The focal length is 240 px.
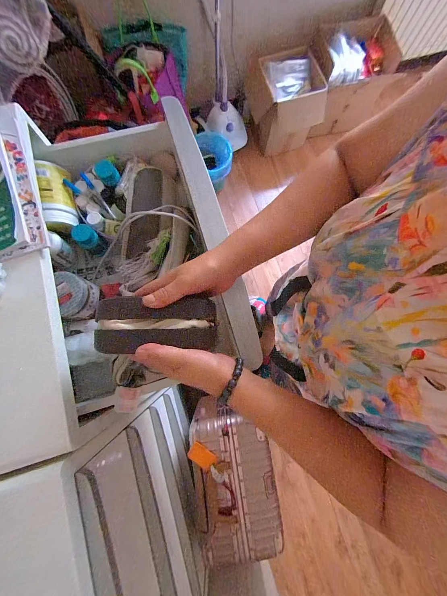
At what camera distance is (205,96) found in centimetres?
135.5

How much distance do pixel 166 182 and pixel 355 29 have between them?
5.514 ft

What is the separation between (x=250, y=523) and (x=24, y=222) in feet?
2.897

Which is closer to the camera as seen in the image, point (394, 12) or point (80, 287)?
point (80, 287)

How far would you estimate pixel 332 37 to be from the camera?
127.7cm

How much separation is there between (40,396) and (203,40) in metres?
1.699

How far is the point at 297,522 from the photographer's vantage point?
1242 millimetres

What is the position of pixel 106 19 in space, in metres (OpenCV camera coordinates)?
(-0.512, -1.223, 1.034)

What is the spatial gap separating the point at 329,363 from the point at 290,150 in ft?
5.605

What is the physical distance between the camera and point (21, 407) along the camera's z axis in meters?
0.322

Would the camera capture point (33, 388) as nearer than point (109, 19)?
Yes

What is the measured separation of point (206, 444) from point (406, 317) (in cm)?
67.9

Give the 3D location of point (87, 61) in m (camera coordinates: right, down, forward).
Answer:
(-0.473, -0.822, 0.819)

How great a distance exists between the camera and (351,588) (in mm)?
1190

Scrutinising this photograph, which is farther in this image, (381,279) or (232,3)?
(232,3)

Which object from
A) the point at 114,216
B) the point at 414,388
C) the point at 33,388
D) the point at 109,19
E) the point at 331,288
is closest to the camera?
the point at 414,388

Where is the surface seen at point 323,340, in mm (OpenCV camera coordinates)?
(116, 49, 273)

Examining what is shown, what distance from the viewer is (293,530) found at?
122.4 centimetres

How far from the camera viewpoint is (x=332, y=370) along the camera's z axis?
0.254 meters

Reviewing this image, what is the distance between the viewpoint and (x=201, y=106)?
4.508 ft

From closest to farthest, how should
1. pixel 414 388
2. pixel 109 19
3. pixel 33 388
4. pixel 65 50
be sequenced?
1. pixel 414 388
2. pixel 33 388
3. pixel 65 50
4. pixel 109 19

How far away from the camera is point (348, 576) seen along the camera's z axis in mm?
1217

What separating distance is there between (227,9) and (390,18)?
871 millimetres
